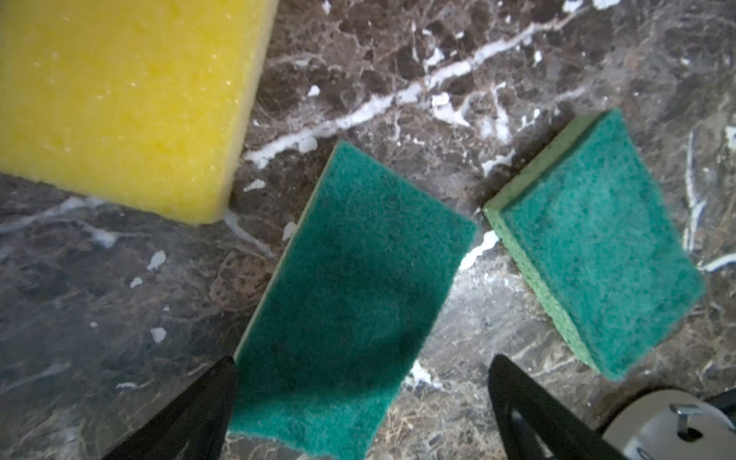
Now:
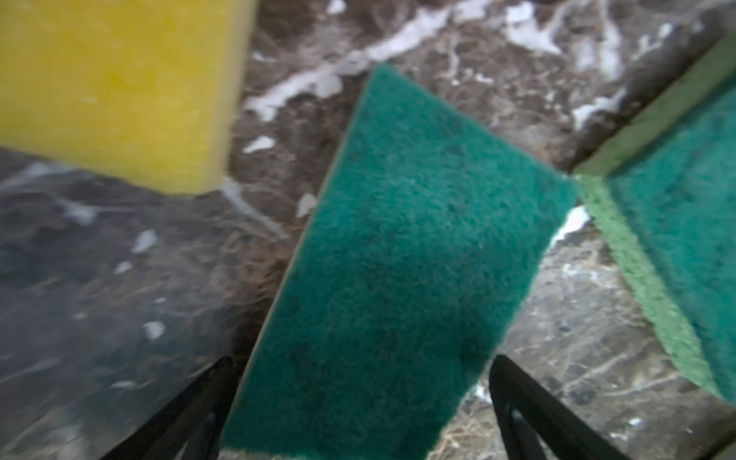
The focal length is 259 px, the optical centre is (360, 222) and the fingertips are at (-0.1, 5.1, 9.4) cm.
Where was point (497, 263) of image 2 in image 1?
[424, 276]
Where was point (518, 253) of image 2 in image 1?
[438, 269]
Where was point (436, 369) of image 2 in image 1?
[382, 357]
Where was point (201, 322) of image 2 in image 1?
[199, 326]
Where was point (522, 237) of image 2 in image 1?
[440, 258]
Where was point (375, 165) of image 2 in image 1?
[338, 206]
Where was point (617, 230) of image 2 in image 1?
[515, 247]
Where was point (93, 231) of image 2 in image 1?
[113, 252]
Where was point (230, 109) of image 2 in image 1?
[235, 161]
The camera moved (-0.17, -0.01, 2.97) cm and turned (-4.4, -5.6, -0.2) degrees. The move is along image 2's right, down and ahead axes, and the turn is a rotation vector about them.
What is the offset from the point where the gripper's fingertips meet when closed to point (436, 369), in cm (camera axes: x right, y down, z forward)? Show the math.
In image 1: (382, 357)
Lens distortion: small, but non-square pixels can throw off triangulation
Estimated depth ≈ 9.2 cm
Right of the camera ≈ 2.7 cm
Down from the camera ≈ 4.9 cm
From the fingertips = (right, down, depth) − fingertips = (2.7, 4.9, 9.2) − (-0.1, 5.1, 9.4) = (2.8, -0.2, -0.2) cm
Between the fingers? maybe
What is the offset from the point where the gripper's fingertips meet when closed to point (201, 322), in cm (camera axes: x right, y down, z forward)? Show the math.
In image 1: (199, 326)
Lens distortion: small
With the camera's turn undone = (199, 326) rotated by (4.4, 5.6, 0.2) degrees = (235, 298)
Shift in x = 235 − 201 = 34 px
Pixels from centre = 235 − 360 = -125 px
Depth = (focal length × move right − pixels from centre × move ahead) ÷ shift = (259 × (-0.17) − (-125) × 2.97) ÷ 34 = (-44.03 − (-371.25)) ÷ 34 = 327.22 ÷ 34 = 9.6 cm
Right of the camera ≈ -5.9 cm
Down from the camera ≈ 3.5 cm
From the fingertips = (right, down, depth) − fingertips = (-5.9, 3.5, 9.6) − (-0.1, 5.1, 9.4) = (-5.8, -1.6, 0.2) cm
Between the fingers? no
